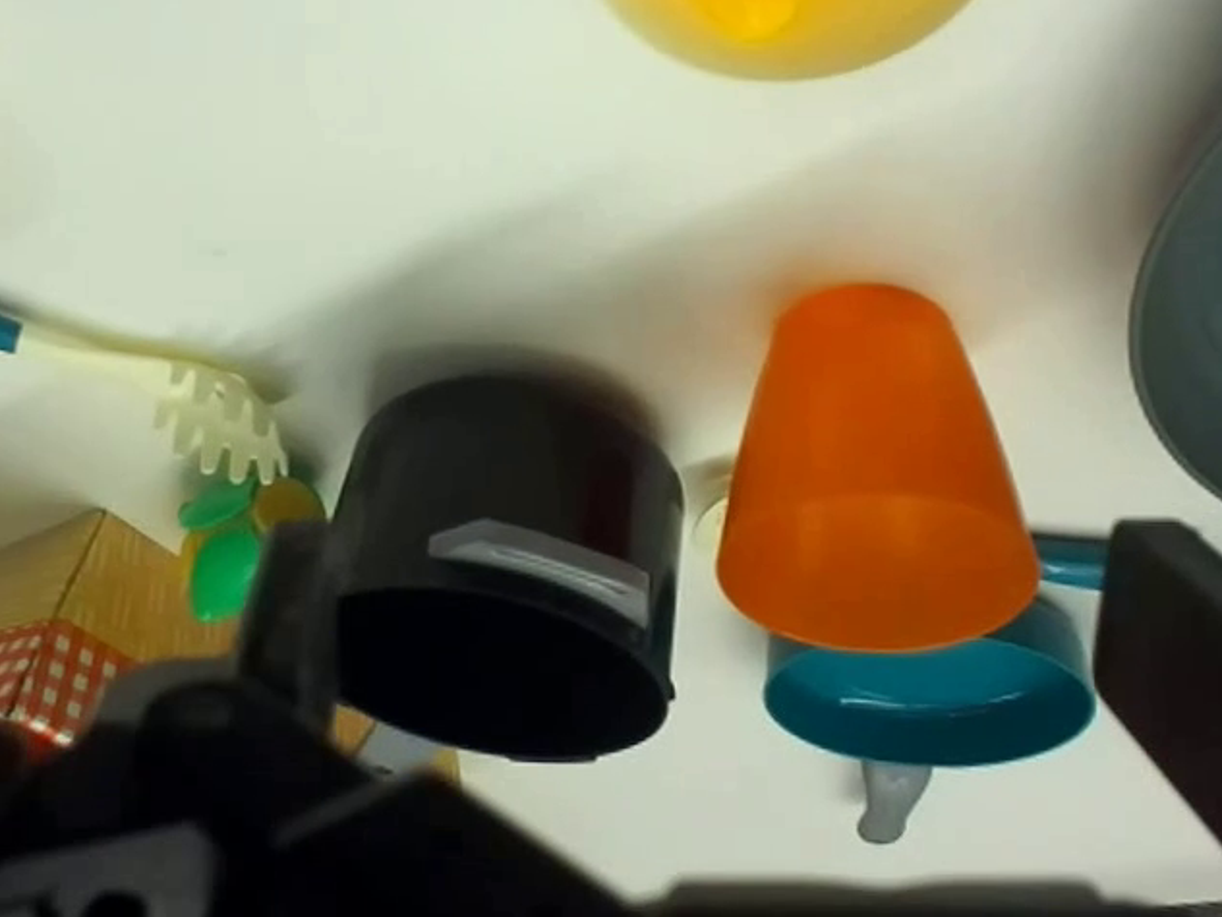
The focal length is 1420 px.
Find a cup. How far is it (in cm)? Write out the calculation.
Pixel: (880, 560)
Opposite edges: (791, 307), (905, 650)
Size in pixels = sqrt((905 - 791)^2 + (650 - 307)^2) = 361 px
True size ≈ 10.1 cm
Distance = focal length * true size / size in pixels = 1420 * 10.1 / 361 = 39.7 cm
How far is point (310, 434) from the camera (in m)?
0.51
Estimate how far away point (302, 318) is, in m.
0.45
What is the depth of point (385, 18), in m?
0.35
